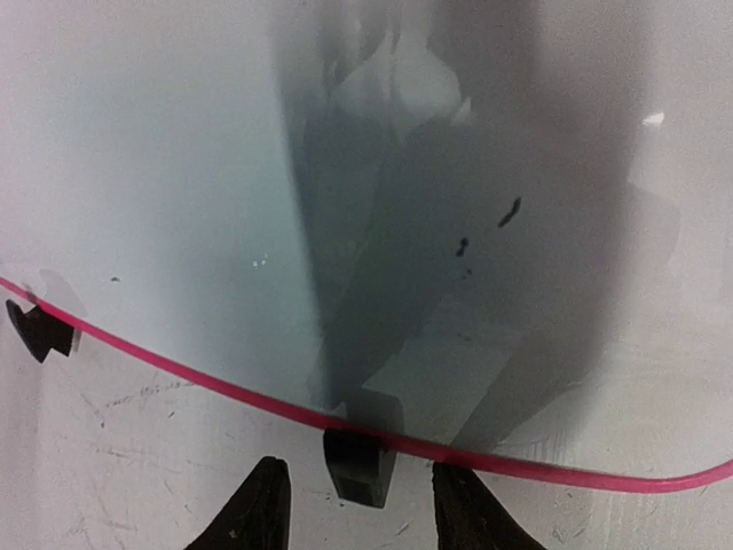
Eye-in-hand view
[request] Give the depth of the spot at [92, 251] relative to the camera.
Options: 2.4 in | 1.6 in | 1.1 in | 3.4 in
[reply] 3.4 in
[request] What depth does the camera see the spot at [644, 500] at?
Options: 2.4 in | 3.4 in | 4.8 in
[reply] 3.4 in
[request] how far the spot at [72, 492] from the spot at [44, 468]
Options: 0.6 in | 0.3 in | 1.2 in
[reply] 1.2 in
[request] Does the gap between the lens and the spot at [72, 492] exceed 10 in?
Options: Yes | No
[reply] No
